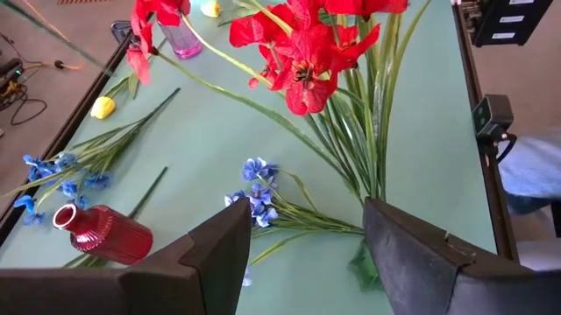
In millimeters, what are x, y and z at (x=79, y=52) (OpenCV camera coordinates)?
(-1723, -910, 2375)

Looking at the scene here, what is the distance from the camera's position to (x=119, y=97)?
1.991 feet

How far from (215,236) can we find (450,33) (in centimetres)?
62.1

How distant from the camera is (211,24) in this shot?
0.686m

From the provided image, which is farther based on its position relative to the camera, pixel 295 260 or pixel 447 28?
pixel 447 28

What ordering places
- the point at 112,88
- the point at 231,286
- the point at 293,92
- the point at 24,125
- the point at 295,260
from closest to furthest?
the point at 231,286 < the point at 293,92 < the point at 295,260 < the point at 112,88 < the point at 24,125

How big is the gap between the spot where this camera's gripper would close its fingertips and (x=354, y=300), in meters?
0.278

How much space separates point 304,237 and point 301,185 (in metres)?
0.076

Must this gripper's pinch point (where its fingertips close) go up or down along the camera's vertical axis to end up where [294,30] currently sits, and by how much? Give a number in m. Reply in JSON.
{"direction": "up", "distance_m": 0.074}

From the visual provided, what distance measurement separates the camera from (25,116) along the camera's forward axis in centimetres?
209.6

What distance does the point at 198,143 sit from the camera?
501mm

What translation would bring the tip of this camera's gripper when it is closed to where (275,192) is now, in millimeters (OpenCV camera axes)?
(-20, 25, 272)

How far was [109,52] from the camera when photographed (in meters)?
2.346

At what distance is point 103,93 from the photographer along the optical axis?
62.0 centimetres

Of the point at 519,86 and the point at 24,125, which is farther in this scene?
the point at 24,125

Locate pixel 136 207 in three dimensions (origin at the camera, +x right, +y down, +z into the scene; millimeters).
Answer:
(-234, 76, 450)

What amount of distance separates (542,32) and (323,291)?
6.784 feet

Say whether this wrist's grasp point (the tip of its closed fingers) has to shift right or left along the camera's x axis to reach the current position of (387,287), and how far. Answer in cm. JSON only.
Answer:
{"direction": "right", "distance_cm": 2.2}

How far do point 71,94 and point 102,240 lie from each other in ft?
7.698

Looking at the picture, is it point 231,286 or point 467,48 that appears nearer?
point 231,286

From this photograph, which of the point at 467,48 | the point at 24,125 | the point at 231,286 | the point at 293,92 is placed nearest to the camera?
the point at 231,286

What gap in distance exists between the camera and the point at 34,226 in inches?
18.48

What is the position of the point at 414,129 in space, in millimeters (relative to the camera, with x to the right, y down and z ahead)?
(203, -48, 436)

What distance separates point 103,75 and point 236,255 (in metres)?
0.714

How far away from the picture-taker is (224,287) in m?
0.074

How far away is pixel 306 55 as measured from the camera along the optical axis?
11.9 cm

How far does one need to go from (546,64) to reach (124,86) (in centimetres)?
195.0
